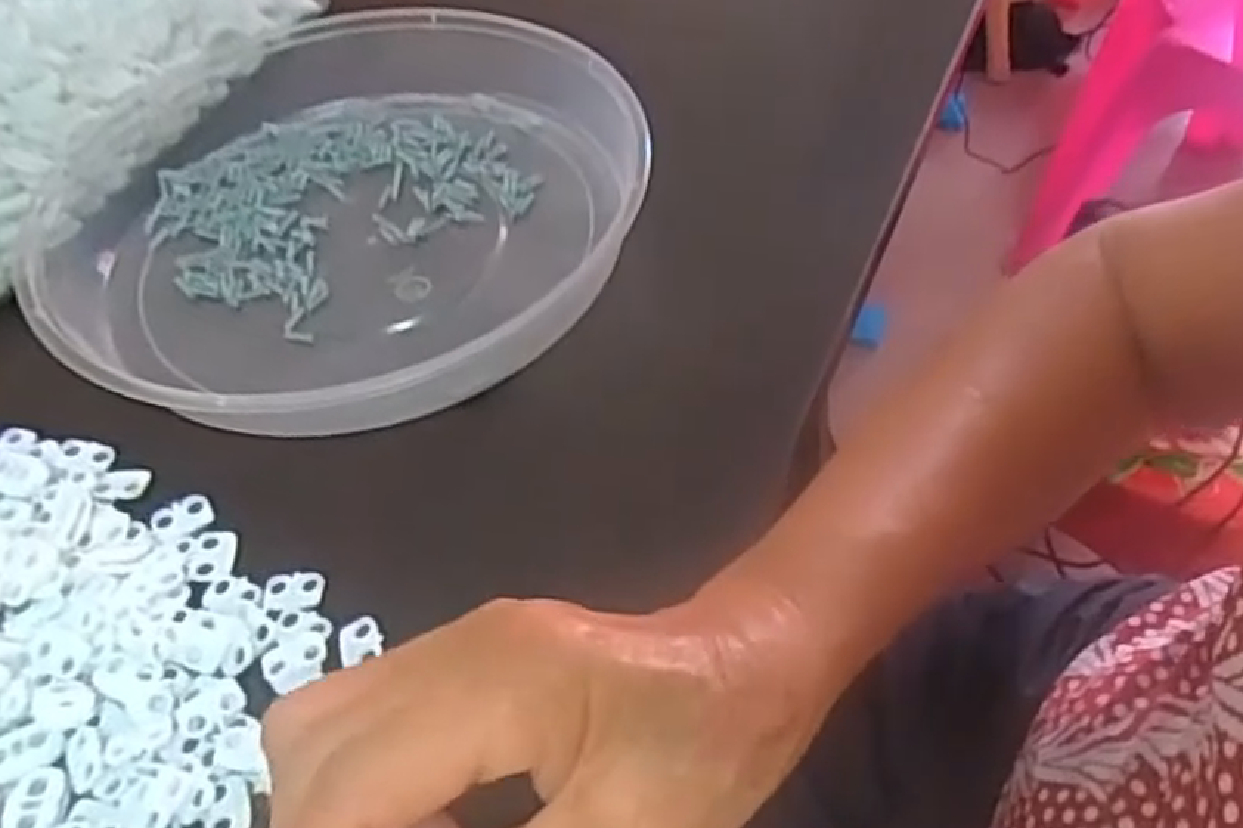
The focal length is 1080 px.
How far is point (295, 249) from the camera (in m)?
0.425
